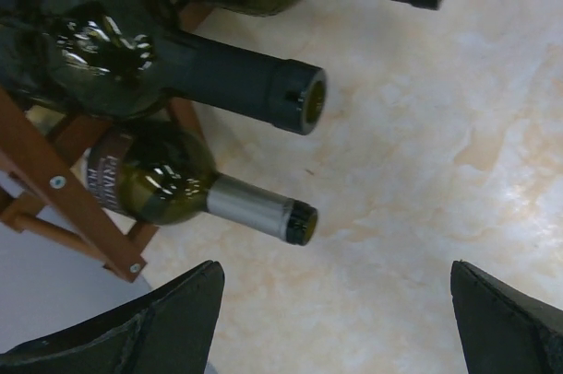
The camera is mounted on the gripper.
To bring the tool in line with the rack slat seen at (19, 152), nudge it left.
Compared with the fingertips, the silver capsule seen at (250, 204) sits off to the side by 0.055 meters to the left.
The rack slat seen at (19, 152) has a depth from the camera of 0.191 meters.
